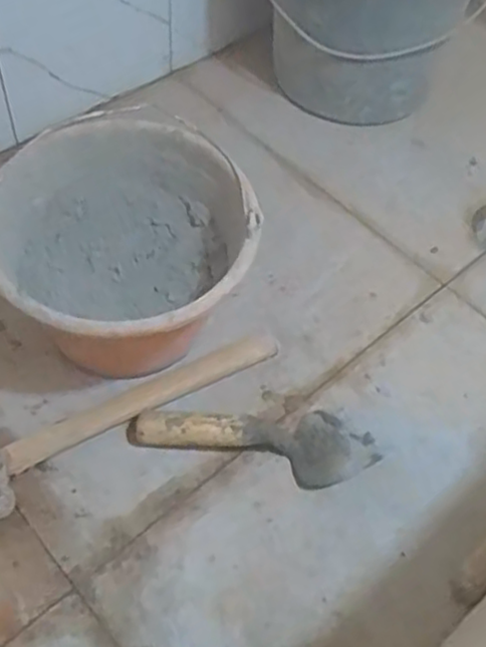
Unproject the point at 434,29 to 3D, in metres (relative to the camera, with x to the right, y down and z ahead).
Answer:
(0.233, -0.357, 0.859)

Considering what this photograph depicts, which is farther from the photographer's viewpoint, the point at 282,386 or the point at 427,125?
the point at 427,125

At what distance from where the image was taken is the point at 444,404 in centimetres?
75.1

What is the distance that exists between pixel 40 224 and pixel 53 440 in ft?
0.713

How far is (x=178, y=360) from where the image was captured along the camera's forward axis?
2.463 feet

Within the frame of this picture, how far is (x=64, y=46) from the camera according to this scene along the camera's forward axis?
0.923 meters

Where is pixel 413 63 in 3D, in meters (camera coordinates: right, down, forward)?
(0.216, -0.330, 0.901)

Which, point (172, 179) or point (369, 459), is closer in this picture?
point (369, 459)

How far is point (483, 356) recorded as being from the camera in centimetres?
78.8

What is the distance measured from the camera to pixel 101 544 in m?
0.649

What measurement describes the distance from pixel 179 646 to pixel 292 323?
0.336 metres

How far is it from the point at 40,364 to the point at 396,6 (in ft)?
1.812

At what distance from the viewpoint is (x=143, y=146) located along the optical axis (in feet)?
2.444

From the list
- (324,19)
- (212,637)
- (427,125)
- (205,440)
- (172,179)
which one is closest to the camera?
(212,637)

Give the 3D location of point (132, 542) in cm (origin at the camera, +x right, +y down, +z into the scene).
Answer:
(-9.6, 18.9, 65.1)

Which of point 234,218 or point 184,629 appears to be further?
point 234,218

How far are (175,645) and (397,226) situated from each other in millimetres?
540

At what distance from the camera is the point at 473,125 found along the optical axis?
3.255 ft

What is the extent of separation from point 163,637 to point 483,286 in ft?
1.651

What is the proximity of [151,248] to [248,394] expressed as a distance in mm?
182

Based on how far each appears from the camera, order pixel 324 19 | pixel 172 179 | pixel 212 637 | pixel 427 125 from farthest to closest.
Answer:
pixel 427 125, pixel 324 19, pixel 172 179, pixel 212 637

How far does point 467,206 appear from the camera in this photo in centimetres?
91.8

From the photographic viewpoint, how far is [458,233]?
2.906ft
